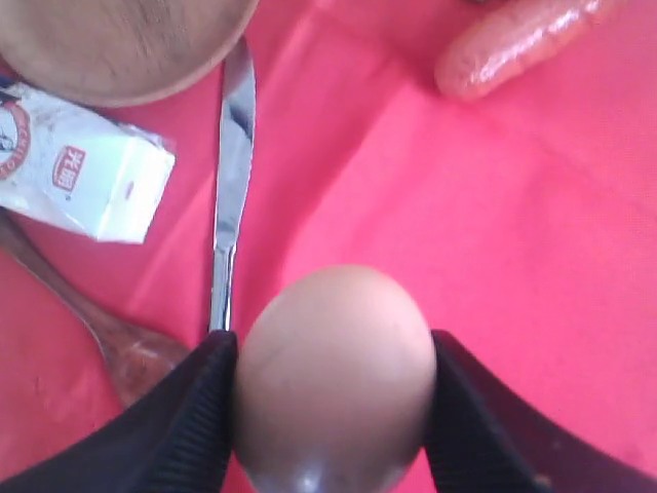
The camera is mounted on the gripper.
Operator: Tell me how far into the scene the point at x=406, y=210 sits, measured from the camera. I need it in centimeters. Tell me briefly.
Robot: It's roughly 23.1 centimetres from the lens.
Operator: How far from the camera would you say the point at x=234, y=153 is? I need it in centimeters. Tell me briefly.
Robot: About 24.2 centimetres from the camera.
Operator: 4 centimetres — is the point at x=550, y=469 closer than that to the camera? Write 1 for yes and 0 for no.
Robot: 0
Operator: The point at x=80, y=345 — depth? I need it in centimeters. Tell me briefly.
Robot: Depth: 24.7 centimetres.
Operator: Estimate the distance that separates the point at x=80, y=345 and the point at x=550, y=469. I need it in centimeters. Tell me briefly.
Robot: Best guess: 23.5 centimetres.
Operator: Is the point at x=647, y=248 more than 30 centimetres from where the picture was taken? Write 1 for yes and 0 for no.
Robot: 0
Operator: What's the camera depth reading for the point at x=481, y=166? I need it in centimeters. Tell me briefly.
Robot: It's 22.9 centimetres away.
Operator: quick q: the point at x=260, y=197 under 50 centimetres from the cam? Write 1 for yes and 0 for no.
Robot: 1
